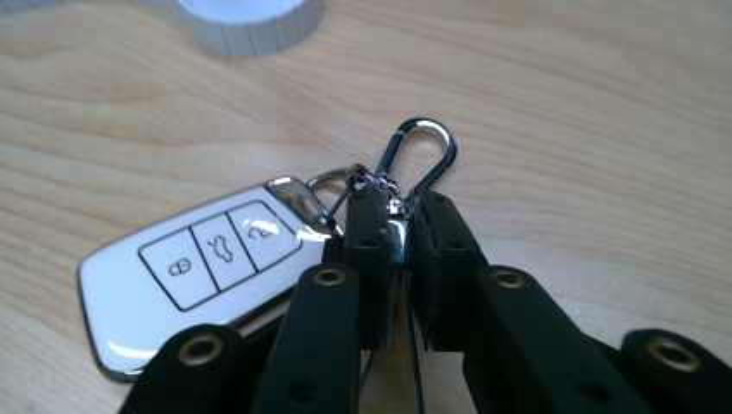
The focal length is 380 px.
What depth does the camera see the point at (556, 94) at? Report lengths in centimeters. No need to be exact. Write numbers in words.
fourteen centimetres
How far back from the lens is the point at (75, 238)? Report lengths in centimeters. No need to be exact. Write numbers in words.
eleven centimetres
Tell me which of the point at (617, 47) and the point at (541, 311) is more distant from the lens.
the point at (617, 47)
Depth to the point at (149, 28), please. Report lengths in centimeters. No need to be exact. Write numbers in words.
sixteen centimetres
Roughly how far is the point at (617, 47) from the point at (135, 297) in the actual scene? Report lengths in centimeters. No need to be exact. Write numbers in words.
twenty centimetres
As seen in the photo, which lies farther from the camera: the point at (244, 130) or the point at (135, 297)?
the point at (244, 130)
